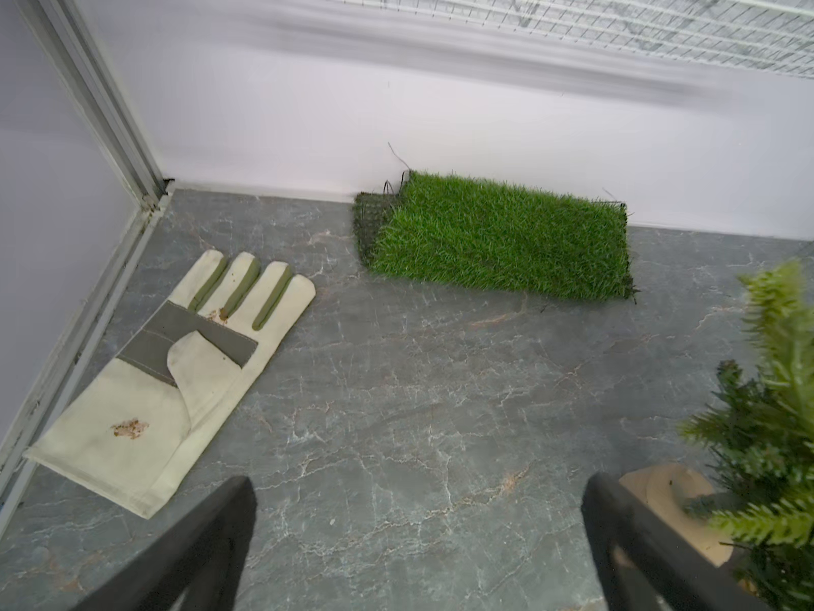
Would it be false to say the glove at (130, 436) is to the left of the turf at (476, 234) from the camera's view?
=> no
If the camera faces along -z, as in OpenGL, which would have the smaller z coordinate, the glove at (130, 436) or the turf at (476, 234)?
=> the turf
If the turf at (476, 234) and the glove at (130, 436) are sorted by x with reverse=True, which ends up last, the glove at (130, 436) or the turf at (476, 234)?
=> the glove
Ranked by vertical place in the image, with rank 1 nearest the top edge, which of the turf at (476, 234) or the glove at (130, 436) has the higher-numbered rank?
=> the glove
